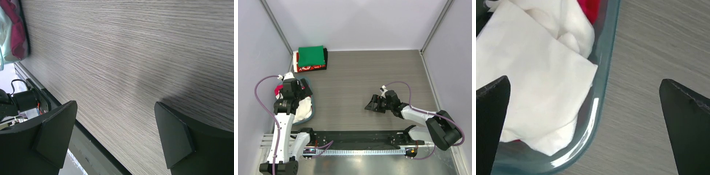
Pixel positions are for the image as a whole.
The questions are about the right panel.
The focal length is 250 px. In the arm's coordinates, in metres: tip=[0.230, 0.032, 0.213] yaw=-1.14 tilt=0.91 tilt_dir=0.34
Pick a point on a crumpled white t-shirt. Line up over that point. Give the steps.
Crumpled white t-shirt: pixel (522, 52)
Where the gripper would land: (576, 73)
Gap right in the picture ≈ -0.054 m
Gap up in the picture ≈ 0.023 m
Picture right, in the arm's axes = (cos(yaw), sin(yaw)) = (cos(-1.14), sin(-1.14)) = (0.418, -0.909)
Picture up, in the arm's axes = (-sin(yaw), cos(yaw)) = (0.909, 0.418)
Move = gap right × picture right + gap up × picture up = -0.054 × (0.418, -0.909) + 0.023 × (0.909, 0.418) = (-0.002, 0.059) m
Goal = tip + move = (0.230, 0.032) + (-0.002, 0.059) = (0.228, 0.091) m
Distance to move = √((-0.002)² + 0.059²) = 0.059 m
Lined up to begin with (within 0.02 m)? 0.059 ≥ 0.02, so no
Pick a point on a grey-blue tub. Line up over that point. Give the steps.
Grey-blue tub: pixel (608, 52)
Where the gripper would land: (576, 73)
Gap right in the picture ≈ 0.036 m
Gap up in the picture ≈ 0.023 m
Picture right, in the arm's axes = (cos(yaw), sin(yaw)) = (cos(-1.14), sin(-1.14)) = (0.418, -0.909)
Picture up, in the arm's axes = (-sin(yaw), cos(yaw)) = (0.909, 0.418)
Move = gap right × picture right + gap up × picture up = 0.036 × (0.418, -0.909) + 0.023 × (0.909, 0.418) = (0.036, -0.023) m
Goal = tip + move = (0.230, 0.032) + (0.036, -0.023) = (0.266, 0.009) m
Distance to move = √(0.036² + (-0.023)²) = 0.043 m
Lined up to begin with (within 0.02 m)? 0.043 ≥ 0.02, so no
